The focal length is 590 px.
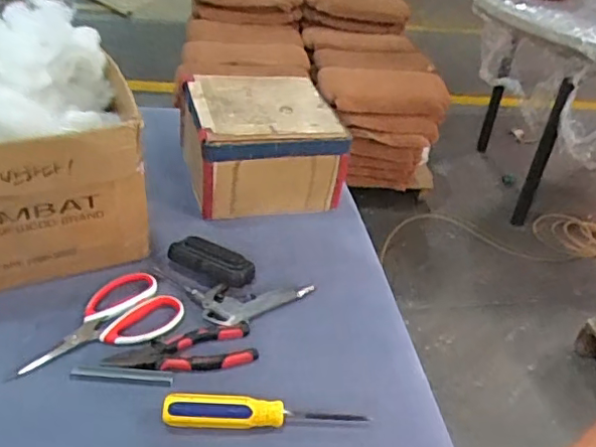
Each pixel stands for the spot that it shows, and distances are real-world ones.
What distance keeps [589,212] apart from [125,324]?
7.592ft

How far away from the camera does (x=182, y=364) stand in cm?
61.9

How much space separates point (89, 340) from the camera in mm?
633

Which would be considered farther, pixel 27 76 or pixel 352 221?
pixel 352 221

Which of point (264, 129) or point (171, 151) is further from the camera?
point (171, 151)

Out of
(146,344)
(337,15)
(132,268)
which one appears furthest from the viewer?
(337,15)

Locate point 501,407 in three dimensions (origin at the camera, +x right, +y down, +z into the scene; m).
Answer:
(0.545, 0.491, 1.581)

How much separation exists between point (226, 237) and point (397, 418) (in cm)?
32.8

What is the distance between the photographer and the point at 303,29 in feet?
8.285

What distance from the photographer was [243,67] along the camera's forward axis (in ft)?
7.207

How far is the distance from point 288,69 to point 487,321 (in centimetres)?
116.5

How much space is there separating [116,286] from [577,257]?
6.128 ft

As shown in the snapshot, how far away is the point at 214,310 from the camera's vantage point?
27.13 inches

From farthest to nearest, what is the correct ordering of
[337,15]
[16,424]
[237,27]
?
1. [337,15]
2. [237,27]
3. [16,424]

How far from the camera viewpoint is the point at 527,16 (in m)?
1.782

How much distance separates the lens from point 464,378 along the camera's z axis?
1.664 m

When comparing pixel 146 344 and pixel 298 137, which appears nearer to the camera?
pixel 146 344

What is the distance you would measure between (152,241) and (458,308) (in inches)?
54.09

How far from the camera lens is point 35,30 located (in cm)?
65.7

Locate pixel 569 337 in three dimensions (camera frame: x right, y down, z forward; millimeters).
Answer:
(837, 352, 1826)

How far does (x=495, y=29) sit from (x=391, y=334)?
1.815 m

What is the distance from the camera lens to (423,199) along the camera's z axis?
2.392 meters

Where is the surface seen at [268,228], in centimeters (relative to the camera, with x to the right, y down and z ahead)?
(-4.2, 0.6, 83.2)
